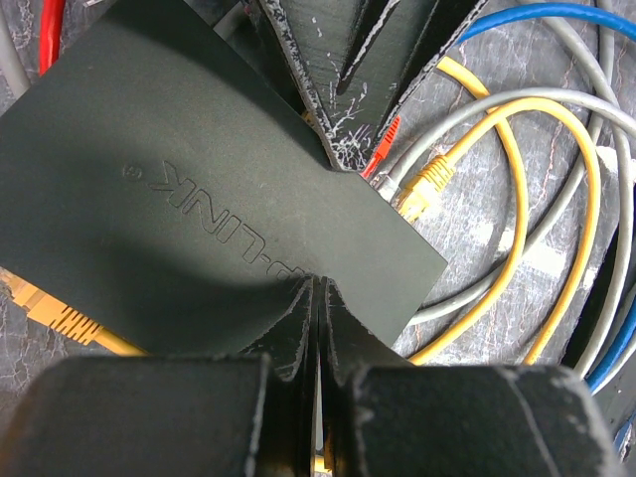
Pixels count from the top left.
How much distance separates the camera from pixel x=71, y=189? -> 12.0 cm
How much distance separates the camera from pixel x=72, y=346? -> 16.4 cm
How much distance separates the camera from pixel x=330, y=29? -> 10.5 cm
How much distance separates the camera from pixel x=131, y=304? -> 12.9 cm
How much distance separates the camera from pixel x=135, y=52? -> 12.2 cm
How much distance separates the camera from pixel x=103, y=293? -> 12.6 cm
